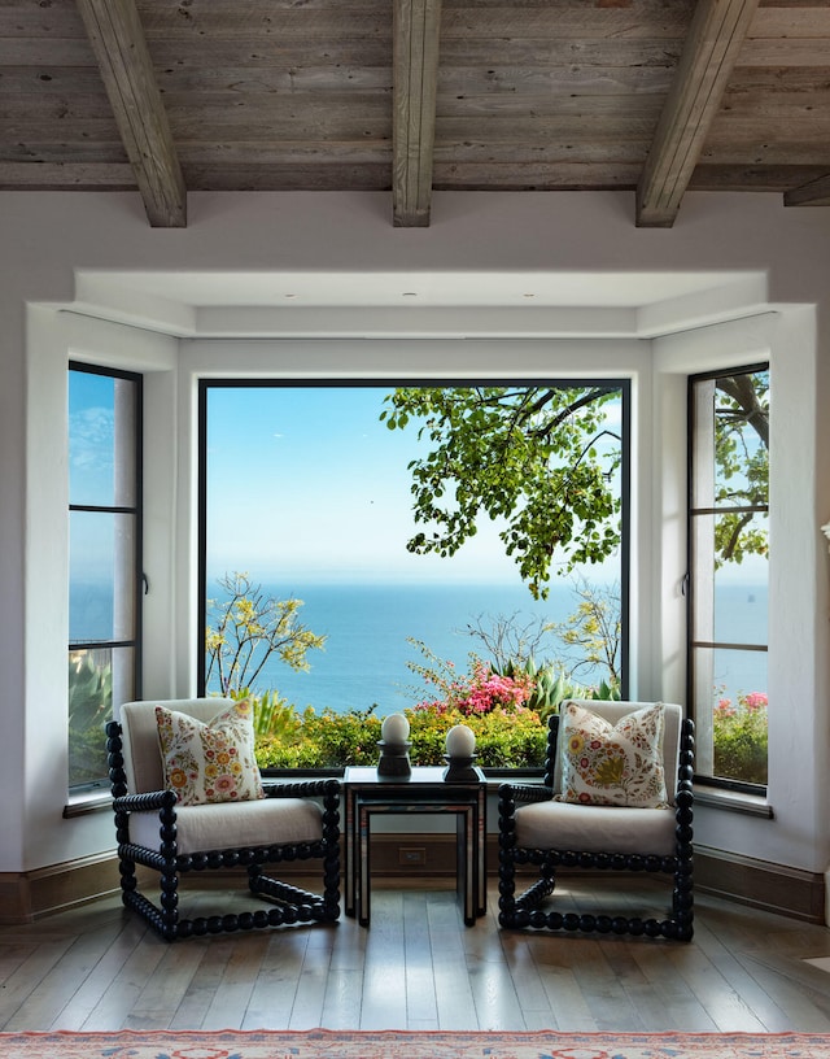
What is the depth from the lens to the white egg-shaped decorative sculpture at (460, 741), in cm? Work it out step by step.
Opposite edges: (461, 724), (461, 758)
Physical span parallel to the image plane ≈ 14.6 cm
Apparent span = 758 - 724 = 34 px
Focal length ≈ 1140 px
Depth = focal length · physical span / apparent span = 1140 · 14.6 / 34 = 489.5 cm
